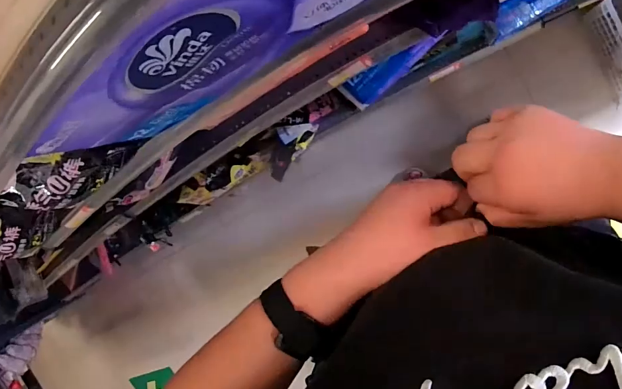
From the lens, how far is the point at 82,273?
1570 millimetres

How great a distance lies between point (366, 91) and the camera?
0.82 metres

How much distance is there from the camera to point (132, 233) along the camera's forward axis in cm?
148.3

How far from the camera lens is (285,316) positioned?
0.30m

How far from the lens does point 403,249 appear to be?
29.1cm

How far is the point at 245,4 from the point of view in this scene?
1.013 ft

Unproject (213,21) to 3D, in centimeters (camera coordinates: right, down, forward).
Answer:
(-8.8, -13.8, 31.1)

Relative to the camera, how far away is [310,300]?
29.7 cm

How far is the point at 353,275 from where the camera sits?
0.971 ft

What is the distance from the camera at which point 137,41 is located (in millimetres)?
269
